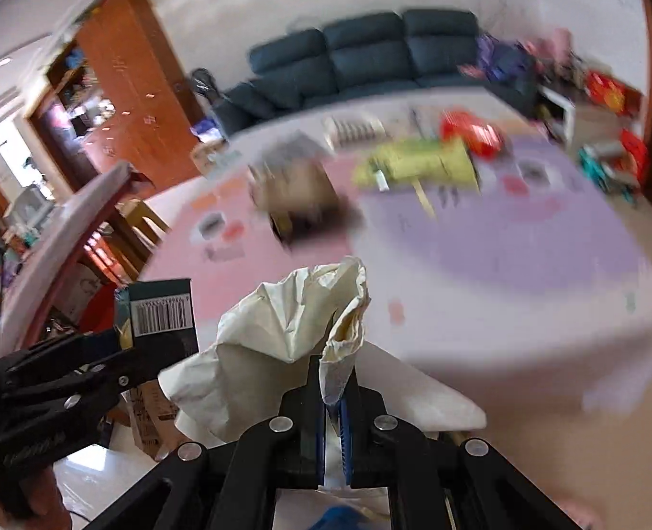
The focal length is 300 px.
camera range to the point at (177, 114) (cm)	211.0
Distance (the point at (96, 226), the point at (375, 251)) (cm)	129.3
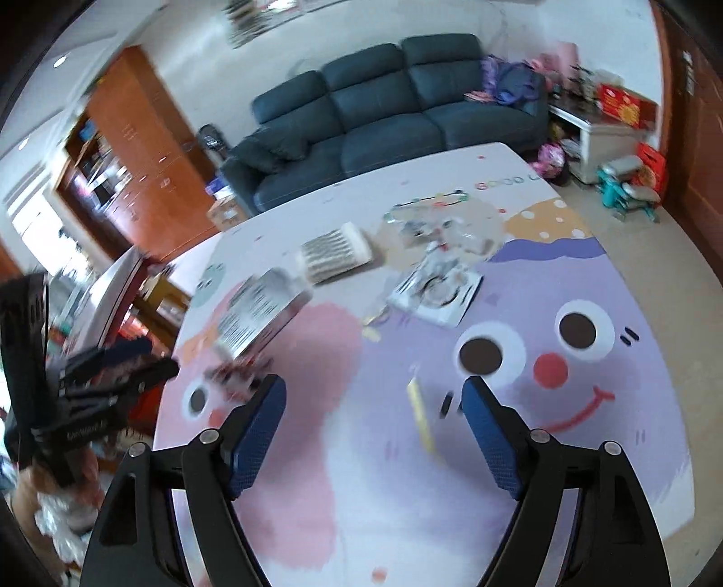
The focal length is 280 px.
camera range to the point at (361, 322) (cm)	29.4
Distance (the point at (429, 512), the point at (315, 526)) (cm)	10.2
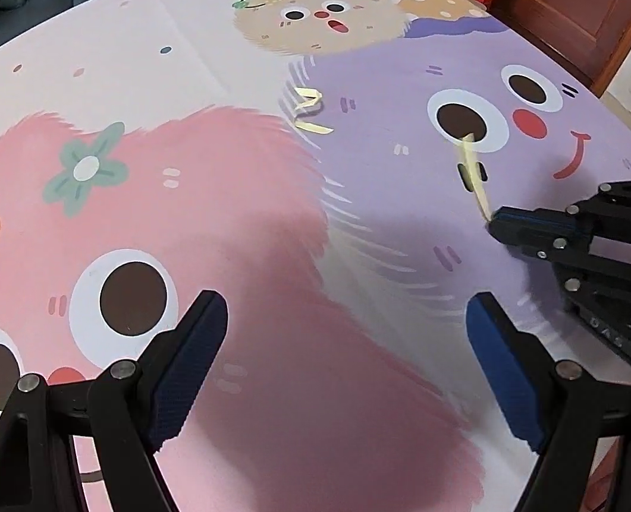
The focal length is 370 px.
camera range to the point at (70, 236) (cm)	19.1
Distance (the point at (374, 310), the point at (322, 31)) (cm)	25.7
